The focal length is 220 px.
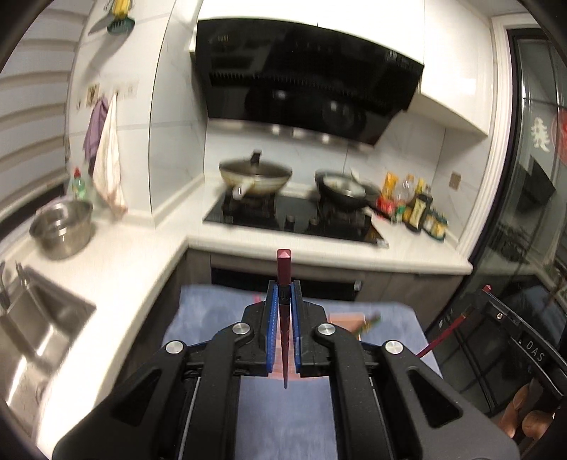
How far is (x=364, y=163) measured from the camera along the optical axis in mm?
1162

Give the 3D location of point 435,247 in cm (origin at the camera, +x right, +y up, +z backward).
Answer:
(78.7, -9.0, -93.8)

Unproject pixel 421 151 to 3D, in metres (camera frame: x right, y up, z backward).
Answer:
(0.864, 0.493, -1.112)

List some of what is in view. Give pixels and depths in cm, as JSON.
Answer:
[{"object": "counter", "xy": [117, 280], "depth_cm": 43.6}, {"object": "pink basket", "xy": [346, 318], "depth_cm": 37.8}, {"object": "pans", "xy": [255, 175], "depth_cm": 82.4}]

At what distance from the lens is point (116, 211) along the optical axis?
61.7 centimetres

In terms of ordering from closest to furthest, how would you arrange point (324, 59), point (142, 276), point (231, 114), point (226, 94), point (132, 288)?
point (132, 288) → point (142, 276) → point (324, 59) → point (226, 94) → point (231, 114)

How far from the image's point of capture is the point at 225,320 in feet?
1.607

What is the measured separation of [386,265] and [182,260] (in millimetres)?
750

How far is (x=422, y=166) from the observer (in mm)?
1159

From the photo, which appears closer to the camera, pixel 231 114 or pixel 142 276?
pixel 142 276

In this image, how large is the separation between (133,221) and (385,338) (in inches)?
35.35

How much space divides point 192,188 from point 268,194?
41.1 cm

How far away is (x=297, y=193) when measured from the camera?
47.84 inches

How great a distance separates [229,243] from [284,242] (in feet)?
0.612

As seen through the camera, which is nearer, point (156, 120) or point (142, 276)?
point (142, 276)

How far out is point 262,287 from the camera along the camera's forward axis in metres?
0.814

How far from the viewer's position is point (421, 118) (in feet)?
3.325

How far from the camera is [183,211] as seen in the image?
32.77 inches
